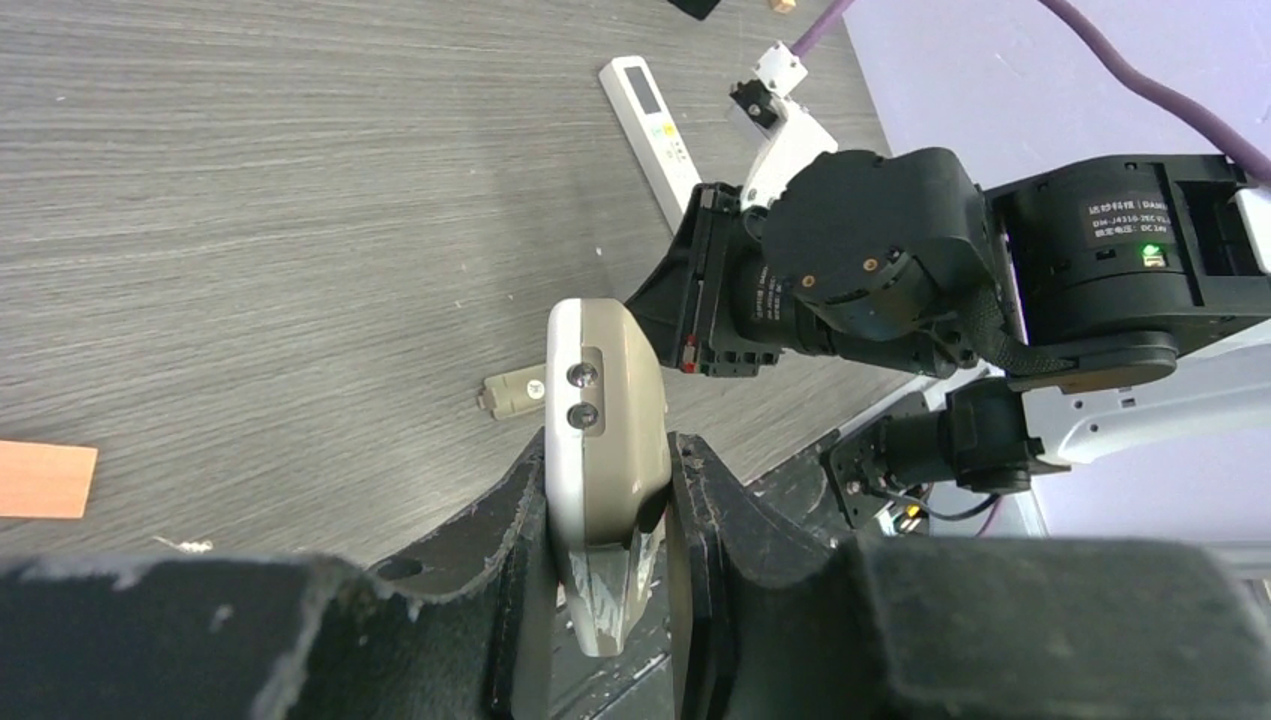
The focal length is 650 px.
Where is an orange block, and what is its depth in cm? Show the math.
Position in the image: (45, 471)
Edge pixels: (46, 518), (48, 444)
Size in pixels = √((48 − 46)² + (518 − 444)²) = 74 px
True size ≈ 2.5 cm
Distance from the camera = focal length × true size / size in pixels = 650 × 2.5 / 74 = 22.0 cm
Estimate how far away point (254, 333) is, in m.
0.29
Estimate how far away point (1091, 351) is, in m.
0.23
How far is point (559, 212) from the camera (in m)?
0.42
